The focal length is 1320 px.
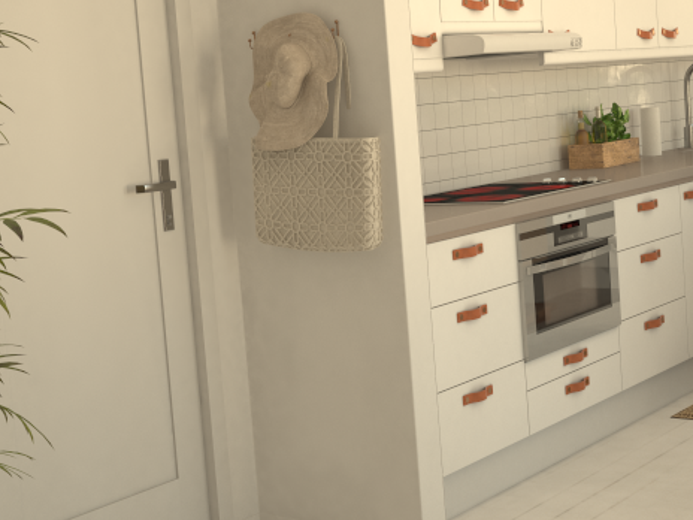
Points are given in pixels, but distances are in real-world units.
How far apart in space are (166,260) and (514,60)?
6.99ft

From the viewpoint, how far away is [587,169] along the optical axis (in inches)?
221

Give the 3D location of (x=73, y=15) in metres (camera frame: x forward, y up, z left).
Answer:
(3.57, 0.67, 0.75)

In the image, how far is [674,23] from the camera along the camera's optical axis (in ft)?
19.2

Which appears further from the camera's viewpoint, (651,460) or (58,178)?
(651,460)

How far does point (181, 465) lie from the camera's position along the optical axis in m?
3.92

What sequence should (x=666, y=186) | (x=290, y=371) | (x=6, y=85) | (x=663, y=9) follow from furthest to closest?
(x=663, y=9), (x=666, y=186), (x=290, y=371), (x=6, y=85)

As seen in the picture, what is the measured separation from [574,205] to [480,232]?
647 mm

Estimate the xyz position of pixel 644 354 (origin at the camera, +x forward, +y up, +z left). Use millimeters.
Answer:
(5085, -352, -1104)

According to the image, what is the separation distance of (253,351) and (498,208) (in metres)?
0.88

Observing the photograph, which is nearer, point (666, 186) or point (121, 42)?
point (121, 42)

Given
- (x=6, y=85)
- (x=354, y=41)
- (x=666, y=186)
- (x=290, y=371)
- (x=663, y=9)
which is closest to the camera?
(x=6, y=85)

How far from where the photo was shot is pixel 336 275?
3.85m

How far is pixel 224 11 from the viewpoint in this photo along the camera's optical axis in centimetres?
396

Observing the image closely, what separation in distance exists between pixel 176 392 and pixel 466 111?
1.83 m

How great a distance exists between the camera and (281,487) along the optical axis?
4.10 metres

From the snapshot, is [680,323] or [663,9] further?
[663,9]

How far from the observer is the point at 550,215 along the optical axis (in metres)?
4.47

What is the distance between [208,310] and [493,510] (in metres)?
1.09

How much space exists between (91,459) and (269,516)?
0.72 meters

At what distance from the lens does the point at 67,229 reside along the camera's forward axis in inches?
140

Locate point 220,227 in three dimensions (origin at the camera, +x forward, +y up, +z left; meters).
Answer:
(4.01, 0.10, 0.38)

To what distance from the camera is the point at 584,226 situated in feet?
15.3
